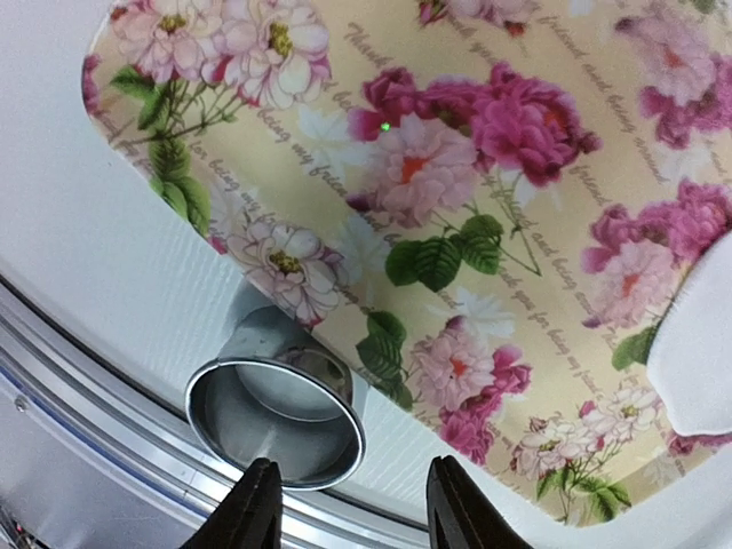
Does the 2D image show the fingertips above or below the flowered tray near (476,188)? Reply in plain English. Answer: The fingertips appear below the flowered tray near (476,188) in the 2D image.
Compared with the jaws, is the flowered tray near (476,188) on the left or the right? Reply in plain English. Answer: For the flowered tray, it's right.
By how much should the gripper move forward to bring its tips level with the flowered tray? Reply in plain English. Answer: 0.05 m ahead.
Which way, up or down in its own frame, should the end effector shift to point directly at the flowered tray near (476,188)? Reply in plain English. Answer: It's up in the gripper's frame.
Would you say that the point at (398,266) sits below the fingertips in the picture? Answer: No.
